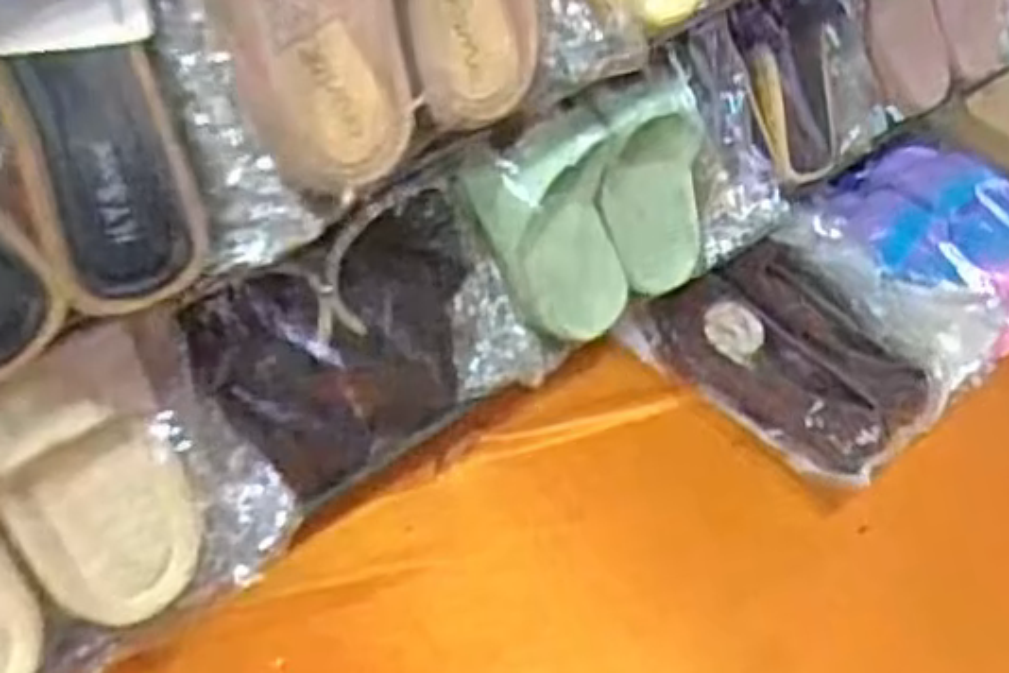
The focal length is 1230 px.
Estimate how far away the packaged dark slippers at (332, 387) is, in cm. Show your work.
Endpoints: (200, 389), (464, 267)
Actual size ≈ 18.1 cm
Size in the image = √((464 - 200)² + (389 - 267)²) = 291 px
Distance = focal length · actual size / size in the image = 1230 · 18.1 / 291 = 76.5 cm
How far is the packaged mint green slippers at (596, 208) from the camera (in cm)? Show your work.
Endpoints: (488, 241), (702, 128)
Actual size ≈ 16.6 cm
Size in the image = √((702 - 488)² + (241 - 128)²) = 242 px
Distance = focal length · actual size / size in the image = 1230 · 16.6 / 242 = 84.4 cm
